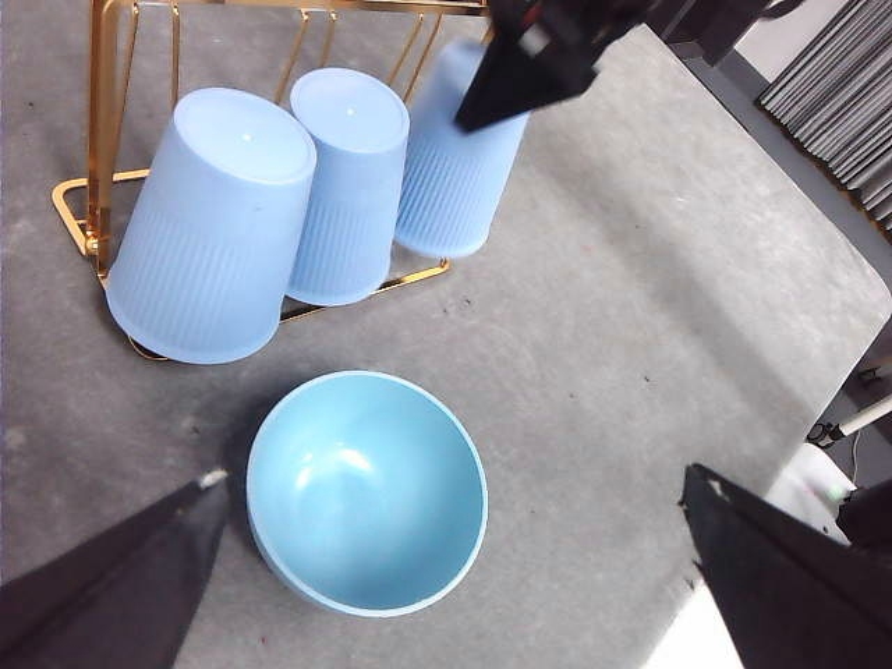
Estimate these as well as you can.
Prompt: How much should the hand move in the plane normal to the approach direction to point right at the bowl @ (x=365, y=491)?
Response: Left by 51 mm, down by 132 mm.

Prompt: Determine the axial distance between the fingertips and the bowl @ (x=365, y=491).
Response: 192 mm.

